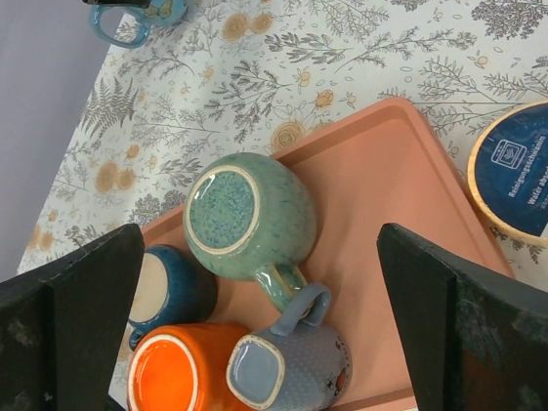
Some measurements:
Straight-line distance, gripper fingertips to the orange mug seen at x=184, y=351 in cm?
20.6 cm
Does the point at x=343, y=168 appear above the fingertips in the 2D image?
Yes
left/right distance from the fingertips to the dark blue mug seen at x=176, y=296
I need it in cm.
Left: 7.5 cm
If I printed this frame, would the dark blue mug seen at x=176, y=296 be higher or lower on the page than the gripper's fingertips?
Lower
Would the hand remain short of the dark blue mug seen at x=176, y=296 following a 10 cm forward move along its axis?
No
